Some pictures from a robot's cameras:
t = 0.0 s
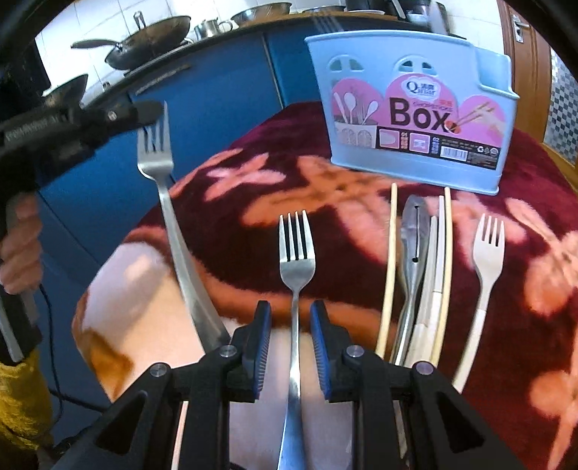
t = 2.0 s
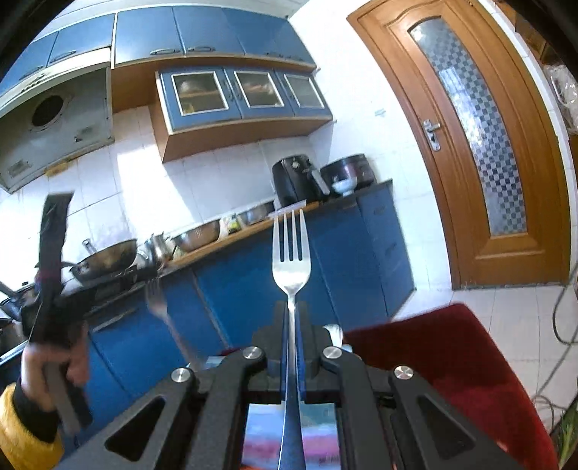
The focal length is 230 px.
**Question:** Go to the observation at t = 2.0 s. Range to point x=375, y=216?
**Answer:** 1227 mm

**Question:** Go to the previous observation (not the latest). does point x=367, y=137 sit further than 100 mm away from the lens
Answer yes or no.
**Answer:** Yes

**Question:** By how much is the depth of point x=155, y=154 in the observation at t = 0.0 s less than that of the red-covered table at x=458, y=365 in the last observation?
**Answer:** 80 mm

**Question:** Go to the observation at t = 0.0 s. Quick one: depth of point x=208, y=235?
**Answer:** 189 mm

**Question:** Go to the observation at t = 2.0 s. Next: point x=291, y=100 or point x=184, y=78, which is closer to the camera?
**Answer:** Point x=184, y=78

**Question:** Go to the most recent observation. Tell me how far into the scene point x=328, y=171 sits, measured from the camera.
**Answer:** 1368 mm

